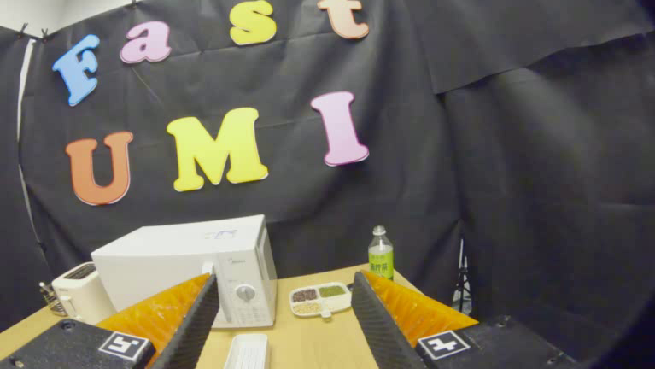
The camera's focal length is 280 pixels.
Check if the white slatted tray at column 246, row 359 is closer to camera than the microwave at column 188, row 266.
Yes

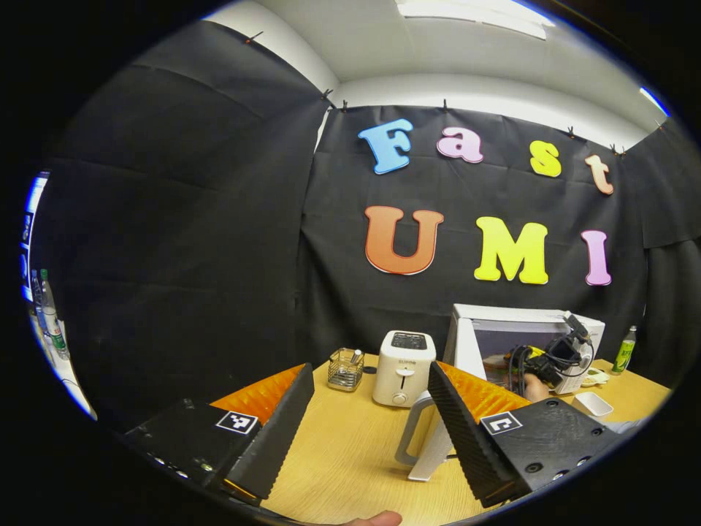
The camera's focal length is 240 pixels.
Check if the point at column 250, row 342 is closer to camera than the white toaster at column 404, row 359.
No

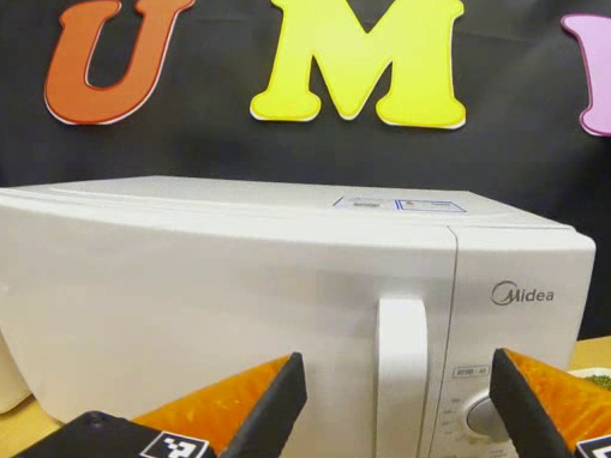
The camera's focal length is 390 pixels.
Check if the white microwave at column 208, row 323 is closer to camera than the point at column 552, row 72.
Yes

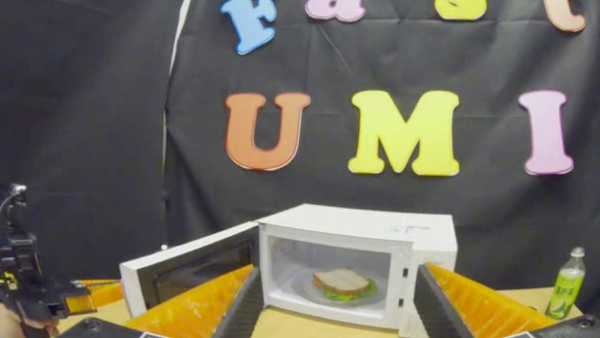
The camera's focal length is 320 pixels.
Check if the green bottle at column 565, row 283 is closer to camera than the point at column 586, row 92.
Yes

